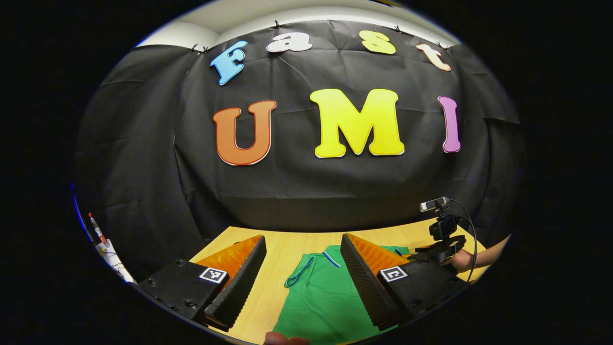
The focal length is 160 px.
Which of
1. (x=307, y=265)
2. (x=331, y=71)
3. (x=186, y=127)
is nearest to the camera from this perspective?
(x=307, y=265)

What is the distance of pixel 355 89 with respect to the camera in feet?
1.51

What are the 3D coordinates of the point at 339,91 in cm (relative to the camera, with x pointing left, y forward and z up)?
(-12.3, 47.0, 34.6)

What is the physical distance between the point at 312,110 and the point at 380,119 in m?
0.25

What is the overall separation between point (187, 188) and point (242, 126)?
0.43 meters

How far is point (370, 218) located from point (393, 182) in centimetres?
18.5

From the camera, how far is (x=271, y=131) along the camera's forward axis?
533mm

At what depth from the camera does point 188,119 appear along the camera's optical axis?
0.53 meters

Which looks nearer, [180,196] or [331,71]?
[331,71]

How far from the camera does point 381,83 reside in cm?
44.1

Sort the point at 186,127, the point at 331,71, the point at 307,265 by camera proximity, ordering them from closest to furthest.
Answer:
the point at 307,265, the point at 331,71, the point at 186,127

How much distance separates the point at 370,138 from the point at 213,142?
645mm

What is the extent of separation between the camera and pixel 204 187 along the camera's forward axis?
1.958ft

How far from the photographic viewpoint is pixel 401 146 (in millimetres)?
473

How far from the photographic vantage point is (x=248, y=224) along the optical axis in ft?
2.05

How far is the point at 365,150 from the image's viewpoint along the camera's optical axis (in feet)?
1.64

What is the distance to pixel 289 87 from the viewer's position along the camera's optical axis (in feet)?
1.64

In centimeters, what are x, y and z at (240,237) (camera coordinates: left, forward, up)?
(26.8, 54.3, -28.9)

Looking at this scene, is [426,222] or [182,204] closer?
[426,222]

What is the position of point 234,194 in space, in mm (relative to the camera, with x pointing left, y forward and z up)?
(299, 593, -88)

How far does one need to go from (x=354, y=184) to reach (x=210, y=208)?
2.152ft

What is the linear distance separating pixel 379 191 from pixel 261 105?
0.58 metres
